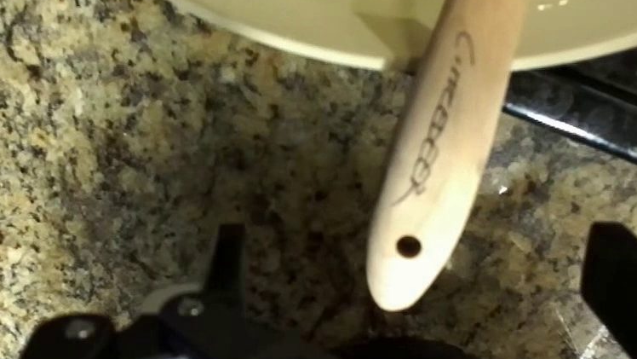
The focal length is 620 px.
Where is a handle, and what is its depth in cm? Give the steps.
Pixel: (445, 136)
Edges: (417, 77), (501, 105)
Apparent span = √((501 − 417)² + (105 − 77)²) = 89 px
Actual span ≈ 2.0 cm
Distance = focal length × actual span ÷ apparent span = 620 × 2.0 ÷ 89 = 13.9 cm
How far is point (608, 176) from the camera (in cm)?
28.1
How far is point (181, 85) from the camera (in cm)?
29.7
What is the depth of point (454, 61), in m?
0.137
